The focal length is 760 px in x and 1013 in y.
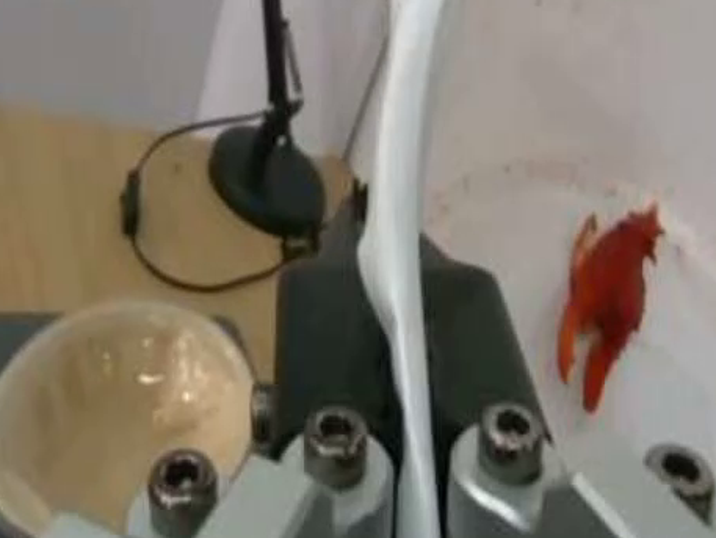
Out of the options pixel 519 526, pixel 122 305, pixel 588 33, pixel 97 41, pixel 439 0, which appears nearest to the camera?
pixel 519 526

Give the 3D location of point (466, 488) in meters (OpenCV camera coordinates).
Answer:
(0.012, 0.019, 0.088)

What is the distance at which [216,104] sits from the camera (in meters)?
1.35

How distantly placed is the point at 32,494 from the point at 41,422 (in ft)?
0.19

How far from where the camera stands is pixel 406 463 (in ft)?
0.32

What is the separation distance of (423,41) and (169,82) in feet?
4.24

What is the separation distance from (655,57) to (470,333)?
10.4cm

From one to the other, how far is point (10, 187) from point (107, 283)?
124 millimetres

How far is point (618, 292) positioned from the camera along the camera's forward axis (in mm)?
188

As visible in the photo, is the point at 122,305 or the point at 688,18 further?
the point at 122,305

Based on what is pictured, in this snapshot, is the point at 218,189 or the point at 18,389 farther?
the point at 218,189

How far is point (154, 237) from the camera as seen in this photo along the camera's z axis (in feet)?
2.46

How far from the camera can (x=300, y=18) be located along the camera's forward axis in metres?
1.12

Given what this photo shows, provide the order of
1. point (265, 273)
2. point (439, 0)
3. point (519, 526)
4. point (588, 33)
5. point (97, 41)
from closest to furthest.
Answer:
point (519, 526) → point (439, 0) → point (588, 33) → point (265, 273) → point (97, 41)

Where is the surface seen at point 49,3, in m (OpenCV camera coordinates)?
(-0.495, -0.318, 1.171)

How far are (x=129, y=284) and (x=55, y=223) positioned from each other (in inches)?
3.34

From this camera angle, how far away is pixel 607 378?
0.603 ft

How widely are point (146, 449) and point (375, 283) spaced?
49.1cm

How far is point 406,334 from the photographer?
0.339ft

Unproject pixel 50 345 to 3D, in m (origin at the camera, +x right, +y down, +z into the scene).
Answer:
(-0.214, 0.040, 0.513)

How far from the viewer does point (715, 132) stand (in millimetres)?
194

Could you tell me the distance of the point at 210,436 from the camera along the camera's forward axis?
1.817 ft

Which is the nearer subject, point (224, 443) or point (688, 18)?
point (688, 18)
